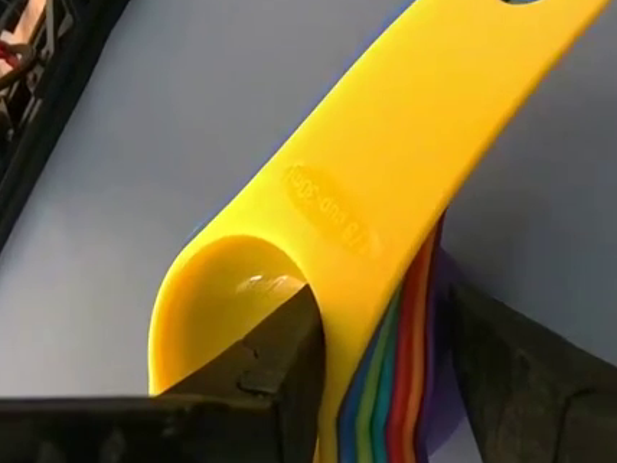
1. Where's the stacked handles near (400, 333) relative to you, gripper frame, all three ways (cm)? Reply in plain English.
0.1 cm to the right, 0.1 cm down and 1.2 cm back in the gripper frame.
